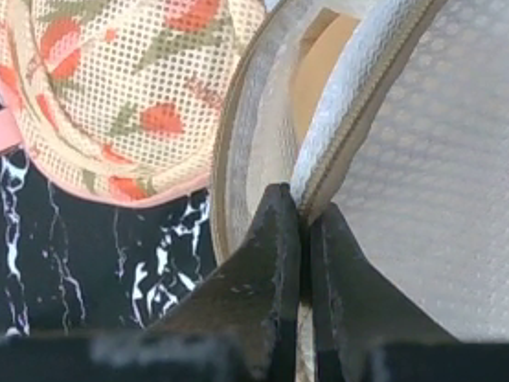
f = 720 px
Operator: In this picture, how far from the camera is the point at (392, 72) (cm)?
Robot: 12.4 cm
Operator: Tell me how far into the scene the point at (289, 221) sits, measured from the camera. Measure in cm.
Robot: 11.9 cm
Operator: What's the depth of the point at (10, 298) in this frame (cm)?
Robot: 47.7 cm
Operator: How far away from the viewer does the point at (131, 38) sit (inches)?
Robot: 12.6 in
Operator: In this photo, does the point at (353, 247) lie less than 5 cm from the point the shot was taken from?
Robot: no
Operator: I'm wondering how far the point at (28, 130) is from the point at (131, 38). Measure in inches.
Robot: 4.0 in
